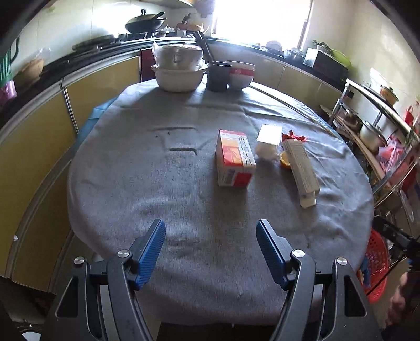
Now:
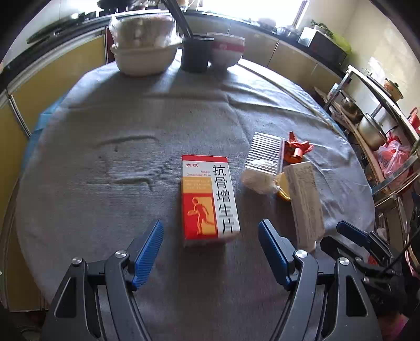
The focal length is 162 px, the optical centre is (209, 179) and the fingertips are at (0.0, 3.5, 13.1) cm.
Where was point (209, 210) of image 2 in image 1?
[237, 154]
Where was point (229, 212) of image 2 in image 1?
[249, 156]
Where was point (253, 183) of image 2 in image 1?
[263, 152]
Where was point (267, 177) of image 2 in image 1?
[272, 149]
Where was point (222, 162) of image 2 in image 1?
[243, 135]
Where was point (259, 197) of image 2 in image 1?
[268, 165]
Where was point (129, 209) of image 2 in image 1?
[180, 164]
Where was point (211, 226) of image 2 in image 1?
[239, 160]
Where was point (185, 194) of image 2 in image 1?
[222, 145]
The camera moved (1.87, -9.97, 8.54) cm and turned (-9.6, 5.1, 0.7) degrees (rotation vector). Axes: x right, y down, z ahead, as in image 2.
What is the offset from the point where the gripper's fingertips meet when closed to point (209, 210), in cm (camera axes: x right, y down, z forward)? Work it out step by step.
Same point in image 1: (237, 154)
Lens distortion: small
With the camera's turn undone = (237, 154) rotated by (9.6, -5.1, -0.7) degrees = (223, 125)
Disparity in y = 125 − 210 = -85 px
Pixels from centre = 125 − 179 = -54 px
Depth = (focal length × move down − pixels from centre × move ahead) / disparity = (162 × (-9.97) − (-54) × 8.54) / (-85) = (-1615.14 − (-461.16)) / (-85) = -1153.98 / (-85) = 13.6 cm
Right of the camera = (x − centre x) × depth / focal length = (209 − 209) × 13.6 / 162 = 0.0 cm
Down from the camera = (y − centre y) × depth / focal length = (210 − 179) × 13.6 / 162 = 2.6 cm
From the fingertips = (right, down, depth) − fingertips = (0.0, 2.6, 13.6) − (0.0, 3.5, 13.1) = (0.0, -0.9, 0.5) cm
Would closing now pinch that exact spot? maybe
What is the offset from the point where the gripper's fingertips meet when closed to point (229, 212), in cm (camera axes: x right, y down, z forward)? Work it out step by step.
Same point in image 1: (249, 156)
Lens distortion: small
With the camera's turn undone = (249, 156) rotated by (9.6, -5.1, -0.7) degrees = (235, 128)
Disparity in y = 128 − 212 = -84 px
Pixels from centre = 128 − 179 = -51 px
Depth = (focal length × move down − pixels from centre × move ahead) / disparity = (162 × (-9.97) − (-51) × 8.54) / (-84) = (-1615.14 − (-435.54)) / (-84) = -1179.6 / (-84) = 14.0 cm
Right of the camera = (x − centre x) × depth / focal length = (229 − 209) × 14.0 / 162 = 1.7 cm
Down from the camera = (y − centre y) × depth / focal length = (212 − 179) × 14.0 / 162 = 2.9 cm
From the fingertips = (right, down, depth) − fingertips = (1.7, 2.9, 14.0) − (0.0, 3.5, 13.1) = (1.7, -0.6, 0.9) cm
Would closing now pinch that exact spot? maybe
